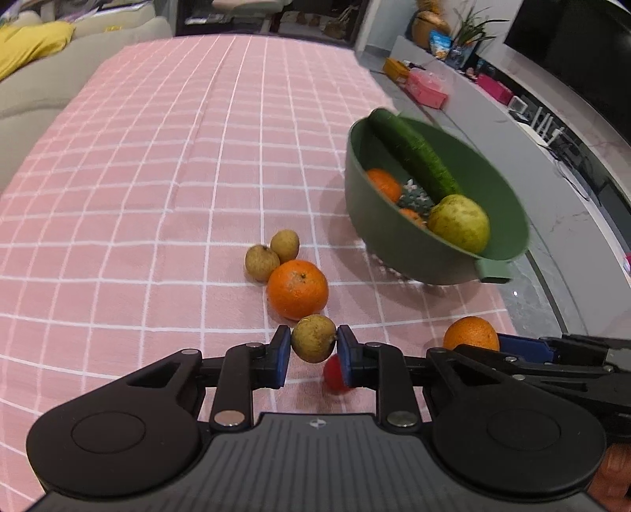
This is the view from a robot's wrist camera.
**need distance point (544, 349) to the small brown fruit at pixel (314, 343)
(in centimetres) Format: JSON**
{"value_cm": 16.7}

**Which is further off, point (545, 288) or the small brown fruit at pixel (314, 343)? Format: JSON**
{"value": "point (545, 288)"}

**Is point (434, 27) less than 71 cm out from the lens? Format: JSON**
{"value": false}

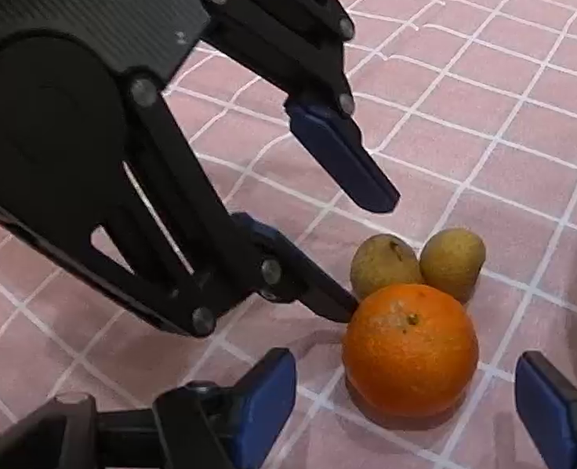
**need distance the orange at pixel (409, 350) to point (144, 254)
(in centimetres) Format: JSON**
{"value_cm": 8.0}

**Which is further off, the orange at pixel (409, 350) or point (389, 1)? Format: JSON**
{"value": "point (389, 1)"}

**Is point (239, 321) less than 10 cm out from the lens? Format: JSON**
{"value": false}

